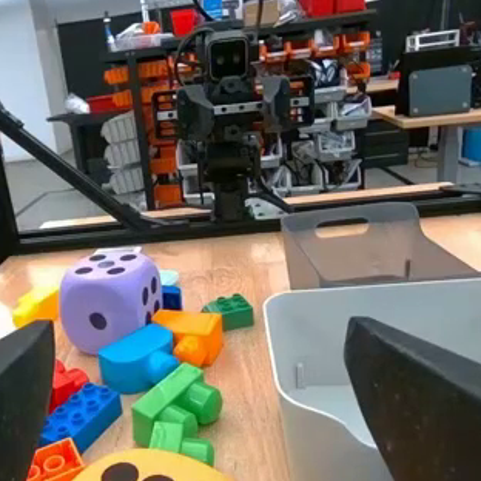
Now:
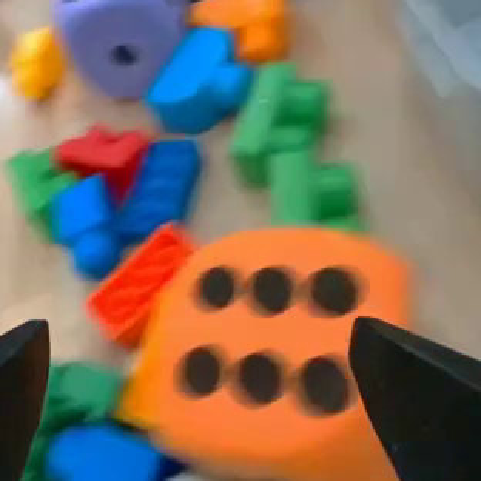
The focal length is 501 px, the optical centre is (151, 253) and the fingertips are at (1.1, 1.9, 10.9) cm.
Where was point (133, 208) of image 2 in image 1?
[54, 421]
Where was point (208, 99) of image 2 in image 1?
[140, 370]
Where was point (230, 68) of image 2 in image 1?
[162, 356]
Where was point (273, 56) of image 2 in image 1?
[196, 361]
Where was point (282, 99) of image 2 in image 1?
[186, 388]
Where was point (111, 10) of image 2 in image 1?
[102, 288]
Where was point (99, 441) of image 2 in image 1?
out of view
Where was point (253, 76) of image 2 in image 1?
[176, 367]
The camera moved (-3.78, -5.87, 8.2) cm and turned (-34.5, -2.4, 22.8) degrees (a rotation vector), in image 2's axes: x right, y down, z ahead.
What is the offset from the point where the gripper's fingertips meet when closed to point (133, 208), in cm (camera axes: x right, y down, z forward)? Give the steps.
In image 1: (54, 421)
Lens distortion: small
Without the rotation = (54, 421) rotated by (34.5, 2.4, -22.8) degrees = (89, 138)
Parallax in y = 138 − 208 = -70 px
Pixels from centre = 138 − 253 = -115 px
Depth = (focal length × move down − pixels from centre × move ahead) ÷ parallax = (501 × (-5.87) − (-115) × 8.2) ÷ (-70) = (-2940.87 − (-943)) ÷ (-70) = -1997.87 ÷ (-70) = 28.5 cm
Right of the camera = (x − centre x) × depth ÷ focal length = (133 − 151) × 28.5 ÷ 501 = -1.0 cm
Down from the camera = (y − centre y) × depth ÷ focal length = (208 − 253) × 28.5 ÷ 501 = -2.6 cm
From the fingertips = (right, down, depth) − fingertips = (-1.0, -2.6, 28.5) − (1.1, 1.9, 10.9) = (-2.1, -4.5, 17.6) cm
Would closing now pinch that exact spot? no
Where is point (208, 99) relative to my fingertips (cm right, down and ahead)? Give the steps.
In image 1: (140, 370)
Lens distortion: small
Without the rotation = (140, 370) rotated by (34.5, 2.4, -22.8) degrees = (146, 56)
Parallax in x = 146 − 208 = -62 px
Pixels from centre = 146 − 151 = -5 px
Depth = (focal length × move right − pixels from centre × move ahead) ÷ parallax = (501 × (-3.78) − (-5) × 8.2) ÷ (-62) = (-1893.78 − (-41)) ÷ (-62) = -1852.78 ÷ (-62) = 29.9 cm
Right of the camera = (x − centre x) × depth ÷ focal length = (208 − 151) × 29.9 ÷ 501 = 3.4 cm
Down from the camera = (y − centre y) × depth ÷ focal length = (99 − 253) × 29.9 ÷ 501 = -9.2 cm
From the fingertips = (right, down, depth) − fingertips = (3.4, -9.2, 29.9) − (1.1, 1.9, 10.9) = (2.3, -11.1, 19.0) cm
Would closing now pinch that exact spot? no
